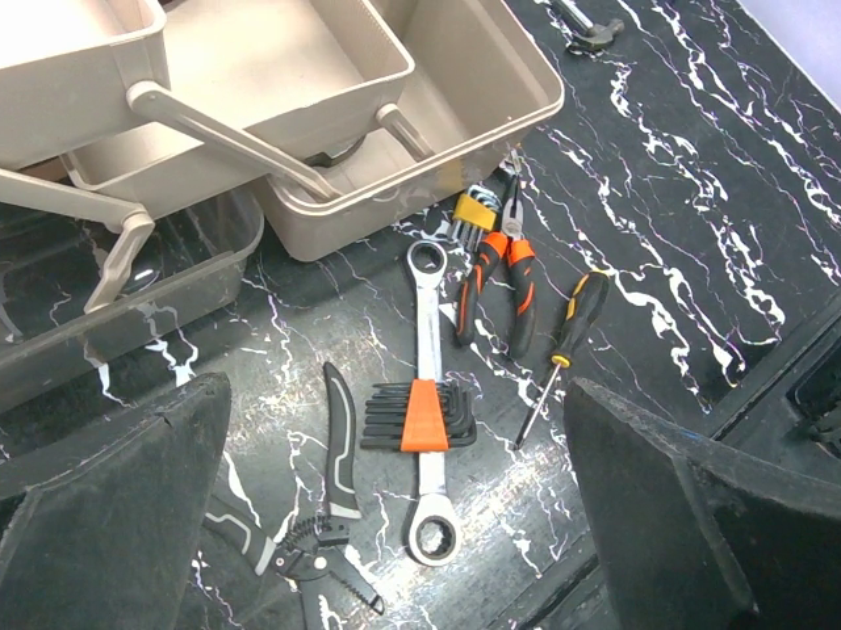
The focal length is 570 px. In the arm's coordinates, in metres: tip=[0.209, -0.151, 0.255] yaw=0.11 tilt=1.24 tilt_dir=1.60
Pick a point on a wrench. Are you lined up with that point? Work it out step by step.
Wrench: pixel (435, 515)
Going straight down, the gripper lands at: (307, 472)
Offset right in the picture ≈ 0.084 m
Offset up in the picture ≈ -0.026 m
Picture right, in the arm's axes = (cos(yaw), sin(yaw)) = (cos(0.11), sin(0.11)) = (0.994, 0.110)
Picture up, in the arm's axes = (-sin(yaw), cos(yaw)) = (-0.110, 0.994)
Move = offset right × picture right + offset up × picture up = 0.084 × (0.994, 0.110) + (-0.026) × (-0.110, 0.994) = (0.086, -0.017) m
Goal = tip + move = (0.209, -0.151) + (0.086, -0.017) = (0.295, -0.168) m
Length of the move = √(0.086² + (-0.017)²) = 0.088 m
Lined up (within 0.02 m)? 0.088 ≥ 0.02, so no
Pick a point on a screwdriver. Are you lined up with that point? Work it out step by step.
Screwdriver: pixel (589, 294)
Going straight down, the gripper lands at: (307, 472)
Offset right in the picture ≈ 0.205 m
Offset up in the picture ≈ 0.136 m
Picture right, in the arm's axes = (cos(yaw), sin(yaw)) = (cos(0.11), sin(0.11)) = (0.994, 0.110)
Picture up, in the arm's axes = (-sin(yaw), cos(yaw)) = (-0.110, 0.994)
Move = offset right × picture right + offset up × picture up = 0.205 × (0.994, 0.110) + 0.136 × (-0.110, 0.994) = (0.189, 0.158) m
Goal = tip + move = (0.209, -0.151) + (0.189, 0.158) = (0.398, 0.007) m
Length of the move = √(0.189² + 0.158²) = 0.246 m
Lined up (within 0.02 m)? 0.246 ≥ 0.02, so no
